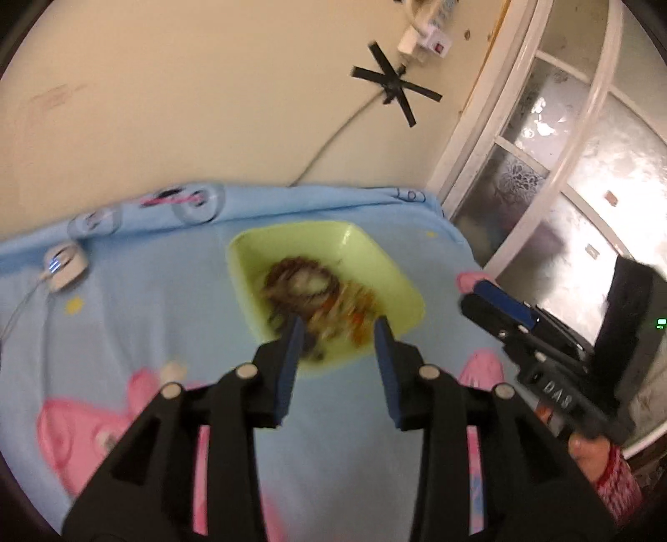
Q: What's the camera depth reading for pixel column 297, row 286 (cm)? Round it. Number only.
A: 28
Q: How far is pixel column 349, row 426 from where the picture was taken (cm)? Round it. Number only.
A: 20
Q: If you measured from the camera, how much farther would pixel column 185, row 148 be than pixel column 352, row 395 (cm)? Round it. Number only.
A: 4
